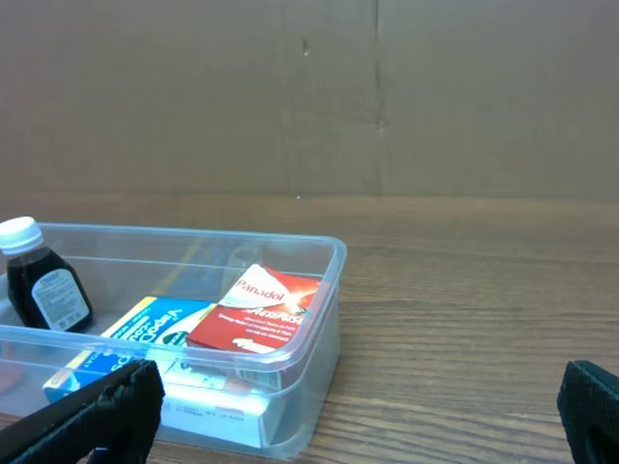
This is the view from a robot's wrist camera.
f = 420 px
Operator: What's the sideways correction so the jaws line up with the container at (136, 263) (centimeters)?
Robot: About 20.1 centimeters to the left.
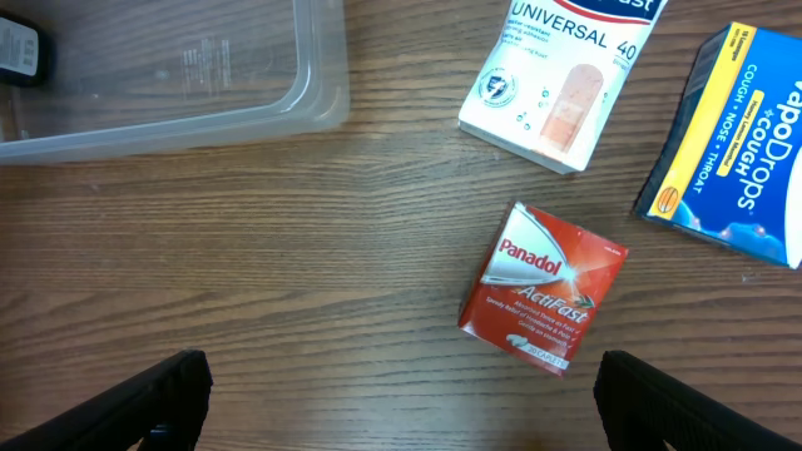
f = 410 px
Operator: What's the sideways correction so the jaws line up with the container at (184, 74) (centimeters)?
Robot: About 16.6 centimeters to the left.
